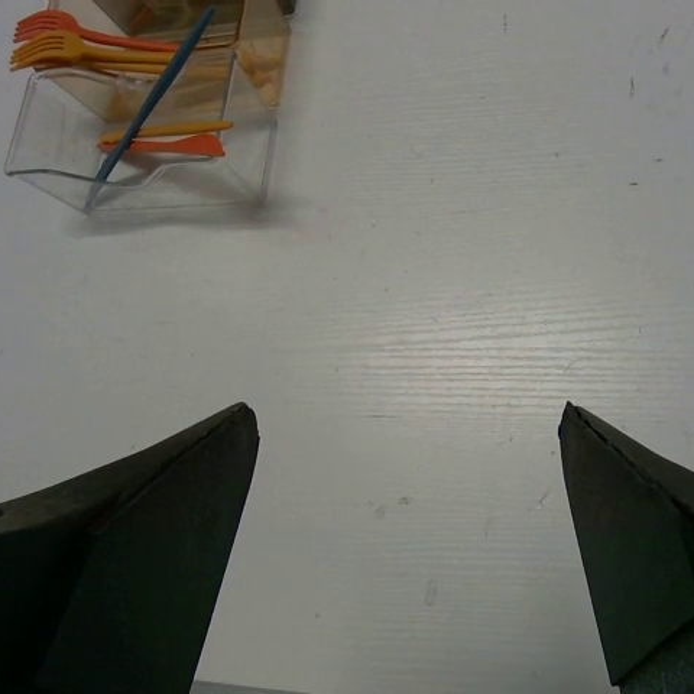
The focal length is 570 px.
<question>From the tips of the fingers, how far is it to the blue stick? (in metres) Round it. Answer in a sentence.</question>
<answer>The gap is 0.33 m.</answer>
